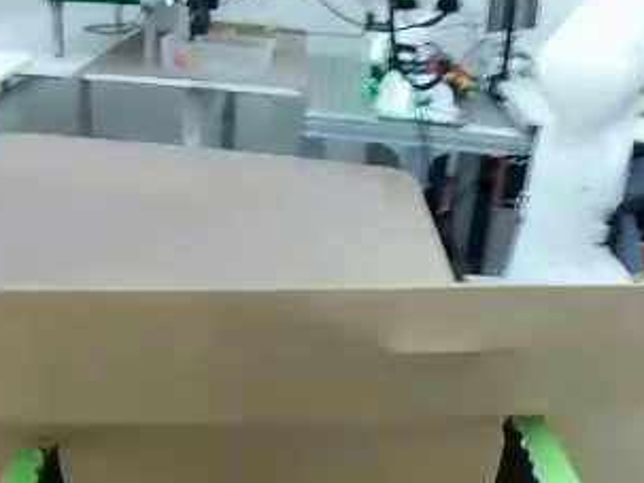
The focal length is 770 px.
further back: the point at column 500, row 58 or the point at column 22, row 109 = point at column 500, row 58
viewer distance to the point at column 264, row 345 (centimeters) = 11.5
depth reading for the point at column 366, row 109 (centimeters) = 203.9
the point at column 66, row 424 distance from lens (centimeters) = 12.0
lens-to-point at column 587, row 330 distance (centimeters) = 12.4
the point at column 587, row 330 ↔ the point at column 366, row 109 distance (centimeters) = 195.1
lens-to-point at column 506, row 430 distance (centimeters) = 13.2
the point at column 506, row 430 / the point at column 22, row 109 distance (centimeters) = 237.1
